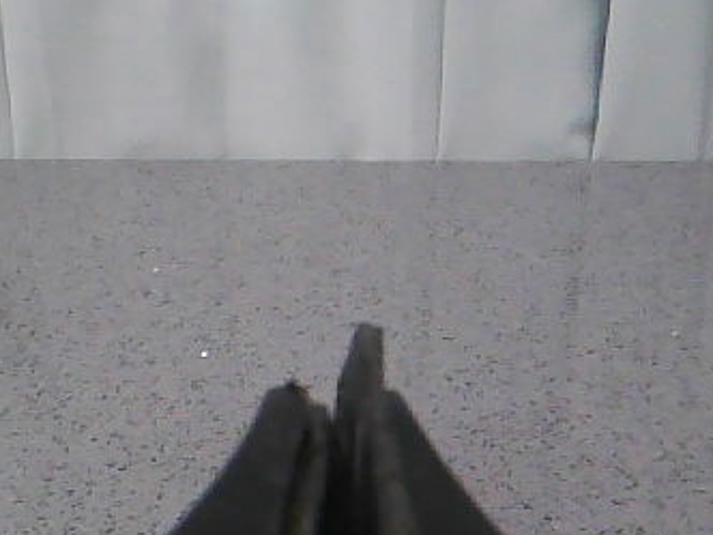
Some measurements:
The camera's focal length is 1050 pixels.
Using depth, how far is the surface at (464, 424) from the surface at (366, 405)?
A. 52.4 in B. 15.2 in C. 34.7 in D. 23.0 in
B.
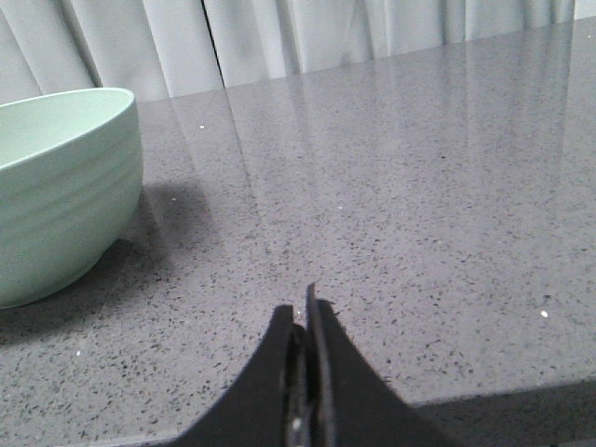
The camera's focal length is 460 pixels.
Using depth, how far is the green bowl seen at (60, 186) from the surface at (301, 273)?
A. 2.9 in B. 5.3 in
B.
